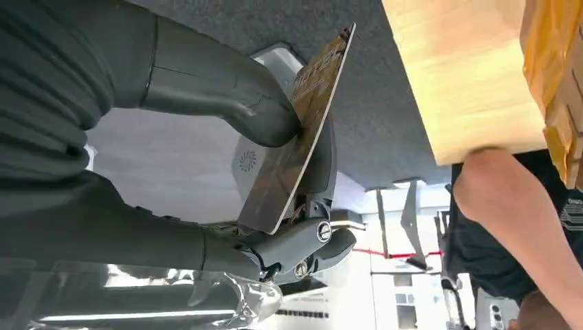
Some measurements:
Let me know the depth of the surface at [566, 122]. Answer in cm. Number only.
19.7

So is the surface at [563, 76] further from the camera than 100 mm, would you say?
Yes

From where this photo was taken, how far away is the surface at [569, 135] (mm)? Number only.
198

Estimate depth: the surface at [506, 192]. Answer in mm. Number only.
437

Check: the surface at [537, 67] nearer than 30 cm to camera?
Yes

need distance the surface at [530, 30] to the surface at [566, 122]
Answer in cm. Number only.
7.1

